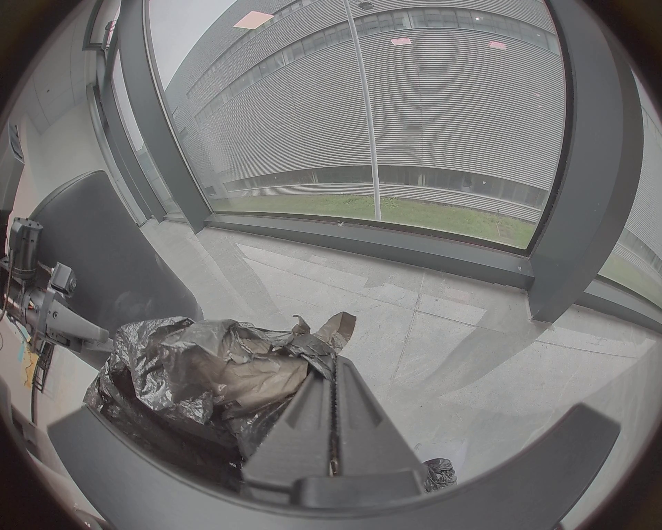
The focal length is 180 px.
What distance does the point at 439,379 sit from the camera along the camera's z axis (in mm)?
228

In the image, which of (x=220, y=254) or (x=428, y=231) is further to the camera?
(x=220, y=254)

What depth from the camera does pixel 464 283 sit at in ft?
1.071

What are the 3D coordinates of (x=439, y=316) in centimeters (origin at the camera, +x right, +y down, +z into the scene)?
(20.5, 9.4, 29.7)

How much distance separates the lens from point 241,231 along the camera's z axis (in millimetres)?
713

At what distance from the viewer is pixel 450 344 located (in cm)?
25.9

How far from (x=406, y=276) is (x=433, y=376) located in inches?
8.33

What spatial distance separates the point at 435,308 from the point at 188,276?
80.6cm

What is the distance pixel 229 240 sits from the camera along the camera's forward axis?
27.40 inches

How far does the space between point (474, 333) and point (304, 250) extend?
1.517 ft

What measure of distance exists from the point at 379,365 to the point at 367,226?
33.6 cm

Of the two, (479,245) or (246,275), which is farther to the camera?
(246,275)

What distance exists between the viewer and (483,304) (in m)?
0.283

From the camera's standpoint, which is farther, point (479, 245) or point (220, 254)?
point (220, 254)

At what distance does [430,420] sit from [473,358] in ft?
0.414

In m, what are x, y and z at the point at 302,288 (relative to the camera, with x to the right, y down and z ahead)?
(-0.066, 0.052, 0.424)

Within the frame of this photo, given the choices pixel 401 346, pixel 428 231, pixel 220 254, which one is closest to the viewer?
pixel 401 346

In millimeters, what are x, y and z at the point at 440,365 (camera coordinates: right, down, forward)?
(182, 162, 242)

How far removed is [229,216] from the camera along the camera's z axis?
2.607ft

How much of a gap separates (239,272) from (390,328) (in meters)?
0.463

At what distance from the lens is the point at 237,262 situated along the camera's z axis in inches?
22.35

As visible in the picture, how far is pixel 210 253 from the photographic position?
0.664m

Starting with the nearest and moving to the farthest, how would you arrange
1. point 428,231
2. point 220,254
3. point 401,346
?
point 401,346
point 428,231
point 220,254
